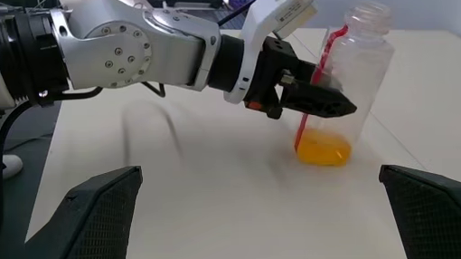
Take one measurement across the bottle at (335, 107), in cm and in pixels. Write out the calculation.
True span ~ 15.9 cm
Edge pixels: (312, 163), (379, 4)
Span in the image = sqrt((379 - 312)**2 + (163 - 4)**2) = 173 px
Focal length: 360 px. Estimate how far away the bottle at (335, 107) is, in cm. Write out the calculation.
Distance from the camera = focal length * true span / span in the image = 360 * 15.9 / 173 = 33.1 cm
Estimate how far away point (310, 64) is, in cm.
32.7
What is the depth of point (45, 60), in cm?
25.0
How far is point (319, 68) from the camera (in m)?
0.329
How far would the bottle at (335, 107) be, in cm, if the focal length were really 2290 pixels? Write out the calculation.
Distance from the camera = focal length * true span / span in the image = 2290 * 15.9 / 173 = 210.5 cm
